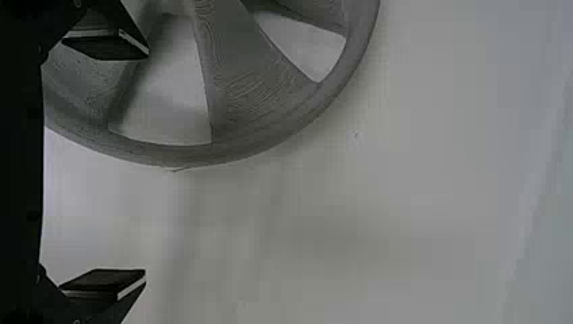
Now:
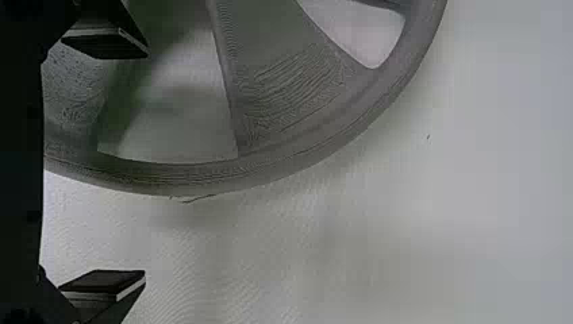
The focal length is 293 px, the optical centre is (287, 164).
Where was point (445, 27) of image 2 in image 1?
[378, 51]
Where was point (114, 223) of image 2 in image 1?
[118, 183]
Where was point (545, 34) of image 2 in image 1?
[453, 62]
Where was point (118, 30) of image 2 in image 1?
on the gripper
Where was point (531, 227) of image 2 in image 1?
[422, 205]
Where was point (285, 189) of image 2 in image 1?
[245, 166]
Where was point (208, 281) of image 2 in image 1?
[186, 228]
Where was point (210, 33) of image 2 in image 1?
[194, 45]
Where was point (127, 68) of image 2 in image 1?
[130, 69]
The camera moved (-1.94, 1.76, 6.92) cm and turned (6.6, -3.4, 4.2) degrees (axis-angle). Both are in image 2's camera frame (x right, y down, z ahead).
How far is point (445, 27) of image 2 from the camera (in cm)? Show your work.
Same point in image 1: (378, 51)
Lens distortion: small
Without the rotation = (378, 51) rotated by (-6.6, 3.4, -4.2) degrees = (386, 80)
Shift in x = 386 − 445 = -59 px
Pixels from centre = 386 − 287 = 99 px
Depth = (focal length × move right − pixels from centre × move ahead) ÷ shift = (293 × (-1.94) − 99 × 6.92) ÷ (-59) = (-568.42 − 685.08) ÷ (-59) = -1253.5 ÷ (-59) = 21.2 cm
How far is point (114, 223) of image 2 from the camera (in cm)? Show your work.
Same point in image 1: (118, 183)
Lens distortion: small
Without the rotation = (118, 183) rotated by (-6.6, 3.4, -4.2) degrees = (141, 228)
Shift in x = 141 − 114 = 27 px
Pixels from centre = 141 − 287 = -146 px
Depth = (focal length × move right − pixels from centre × move ahead) ÷ shift = (293 × (-1.94) − (-146) × 6.92) ÷ 27 = (-568.42 − (-1010.32)) ÷ 27 = 441.9 ÷ 27 = 16.4 cm
